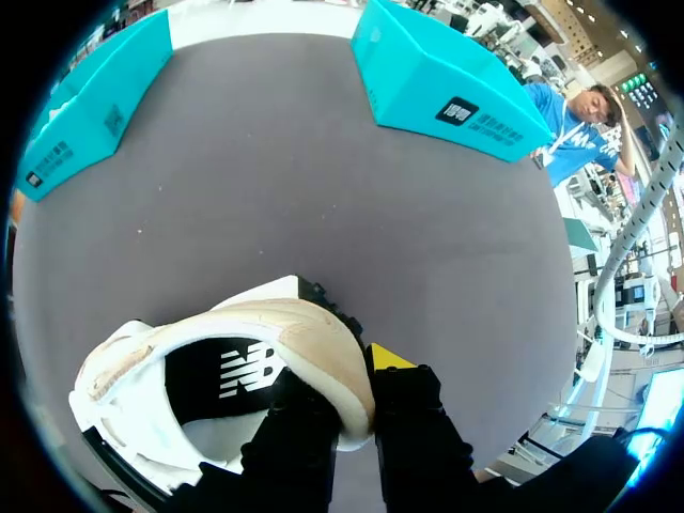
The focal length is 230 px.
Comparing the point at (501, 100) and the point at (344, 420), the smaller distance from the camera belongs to the point at (344, 420).
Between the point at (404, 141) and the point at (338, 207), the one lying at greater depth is the point at (404, 141).
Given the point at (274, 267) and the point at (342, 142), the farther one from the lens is the point at (342, 142).
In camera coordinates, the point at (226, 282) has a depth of 7.5 inches.
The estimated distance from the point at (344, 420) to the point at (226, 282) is 6.9 inches.
